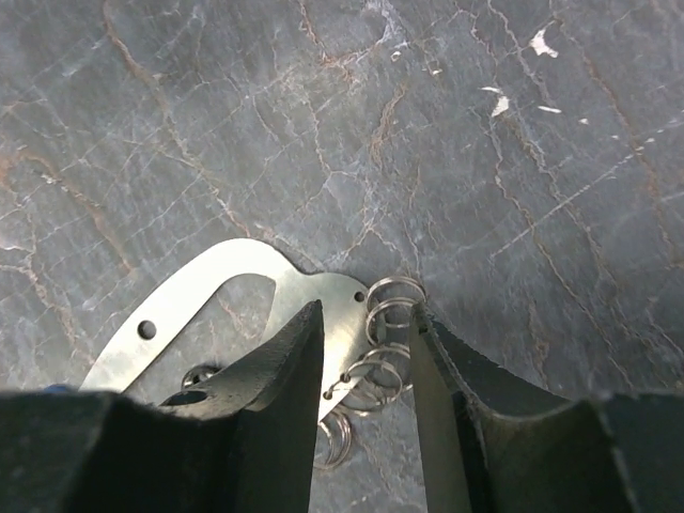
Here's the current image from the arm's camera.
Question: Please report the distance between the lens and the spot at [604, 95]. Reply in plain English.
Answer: Roughly 0.159 m.

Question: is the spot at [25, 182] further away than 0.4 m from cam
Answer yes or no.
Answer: No

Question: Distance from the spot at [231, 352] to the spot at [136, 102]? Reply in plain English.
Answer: Looks like 0.105 m.

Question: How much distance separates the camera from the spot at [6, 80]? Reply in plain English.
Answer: 0.188 m from the camera.

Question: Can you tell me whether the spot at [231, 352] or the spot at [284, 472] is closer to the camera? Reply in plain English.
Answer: The spot at [284, 472] sits closer.

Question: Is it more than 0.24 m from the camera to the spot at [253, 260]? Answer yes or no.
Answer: No

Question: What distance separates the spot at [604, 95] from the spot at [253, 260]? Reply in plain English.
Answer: Close to 0.143 m.

